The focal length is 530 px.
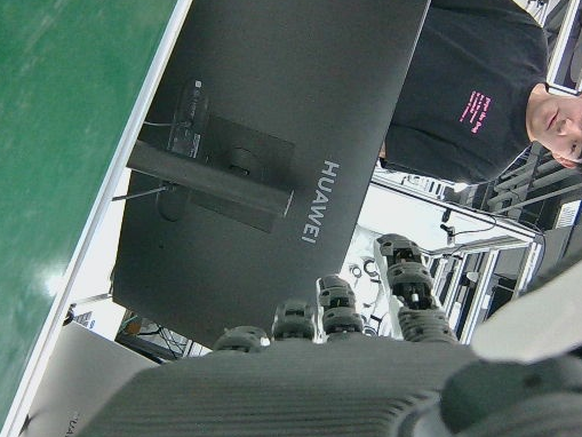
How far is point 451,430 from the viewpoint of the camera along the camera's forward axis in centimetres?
7.5

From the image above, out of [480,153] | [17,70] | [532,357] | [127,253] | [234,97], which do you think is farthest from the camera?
[480,153]

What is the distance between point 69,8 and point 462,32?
1.295 metres

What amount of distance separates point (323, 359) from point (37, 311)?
0.214 m

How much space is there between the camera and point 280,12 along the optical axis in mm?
630

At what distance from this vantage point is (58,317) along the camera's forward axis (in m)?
0.289

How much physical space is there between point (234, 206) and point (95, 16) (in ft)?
1.553

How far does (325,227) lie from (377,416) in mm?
587

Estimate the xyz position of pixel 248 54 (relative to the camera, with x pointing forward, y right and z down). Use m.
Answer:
(0.653, -0.052, -0.203)

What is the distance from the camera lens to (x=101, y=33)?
0.236 metres

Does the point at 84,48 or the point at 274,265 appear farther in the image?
the point at 274,265

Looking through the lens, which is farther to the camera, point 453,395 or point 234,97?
point 234,97

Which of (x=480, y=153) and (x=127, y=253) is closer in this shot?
(x=127, y=253)

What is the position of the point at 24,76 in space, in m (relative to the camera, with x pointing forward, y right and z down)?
(0.199, -0.099, -0.053)

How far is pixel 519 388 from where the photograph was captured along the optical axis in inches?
2.75

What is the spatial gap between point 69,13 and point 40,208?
0.277 ft

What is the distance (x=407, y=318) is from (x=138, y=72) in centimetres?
19.3

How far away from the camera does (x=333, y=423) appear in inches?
3.11

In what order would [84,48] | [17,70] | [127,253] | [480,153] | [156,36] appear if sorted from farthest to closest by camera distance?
[480,153], [127,253], [156,36], [84,48], [17,70]

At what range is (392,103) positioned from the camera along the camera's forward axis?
616mm

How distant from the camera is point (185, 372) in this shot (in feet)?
0.305

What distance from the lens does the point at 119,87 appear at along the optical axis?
0.266 meters

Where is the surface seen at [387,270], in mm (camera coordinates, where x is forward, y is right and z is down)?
(211, 38, 21)
